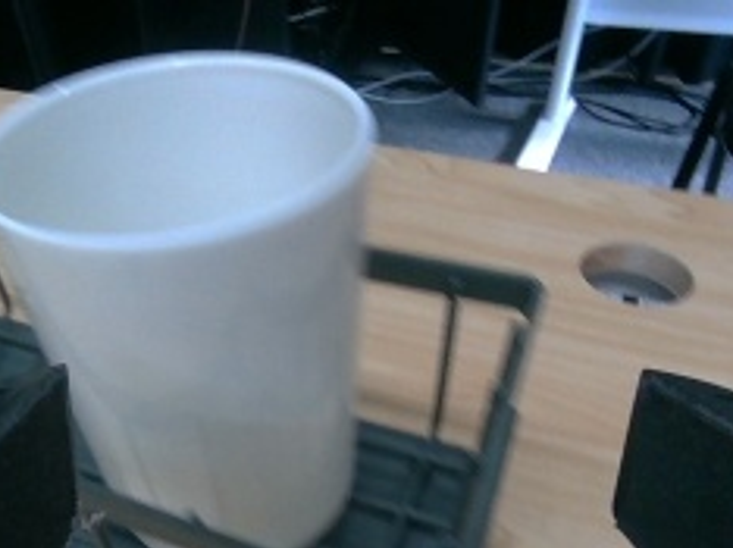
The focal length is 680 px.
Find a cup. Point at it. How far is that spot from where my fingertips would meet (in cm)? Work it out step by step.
Where the fingertips would meet: pixel (331, 415), depth ≈ 11.2 cm
Cup: pixel (164, 180), depth ≈ 16.3 cm
Ahead = object depth - fingertip depth = 16.3 - 11.2 = 5.1 cm
Right of the fingertips ≈ -3.6 cm
Down from the fingertips ≈ -5.3 cm
Distance = √(ahead² + right² + down²) = √(5.1² + (-3.6)² + (-5.3)²) = 8.2 cm
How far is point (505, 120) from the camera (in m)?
1.74
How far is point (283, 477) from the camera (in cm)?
14.9
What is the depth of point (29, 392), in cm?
8.2
